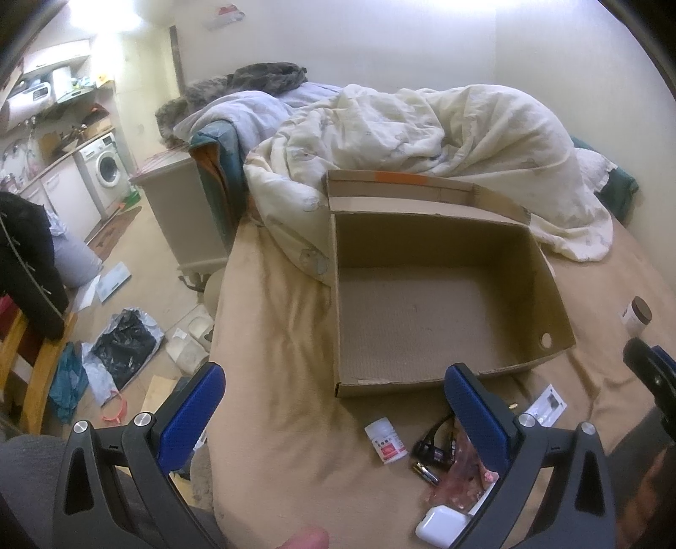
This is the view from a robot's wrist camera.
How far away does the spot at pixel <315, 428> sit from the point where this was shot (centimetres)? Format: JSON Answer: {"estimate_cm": 25}
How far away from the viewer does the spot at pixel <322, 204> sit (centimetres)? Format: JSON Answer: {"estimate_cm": 34}
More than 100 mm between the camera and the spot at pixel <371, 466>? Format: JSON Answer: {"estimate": true}
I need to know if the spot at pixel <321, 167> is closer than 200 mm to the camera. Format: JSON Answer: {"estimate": false}
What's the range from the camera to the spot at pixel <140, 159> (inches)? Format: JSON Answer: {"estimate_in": 79}
